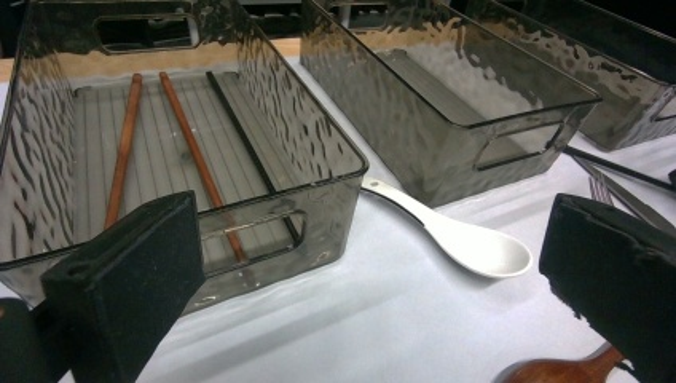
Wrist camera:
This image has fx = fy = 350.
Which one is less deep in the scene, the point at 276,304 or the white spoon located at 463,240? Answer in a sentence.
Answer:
Between the point at 276,304 and the white spoon located at 463,240, the one that comes first in depth is the point at 276,304.
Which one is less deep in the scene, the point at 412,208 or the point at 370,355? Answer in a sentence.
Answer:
Between the point at 412,208 and the point at 370,355, the one that comes first in depth is the point at 370,355.
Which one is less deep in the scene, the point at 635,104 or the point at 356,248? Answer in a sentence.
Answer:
Between the point at 635,104 and the point at 356,248, the one that comes first in depth is the point at 356,248.
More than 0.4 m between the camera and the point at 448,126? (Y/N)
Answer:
N.
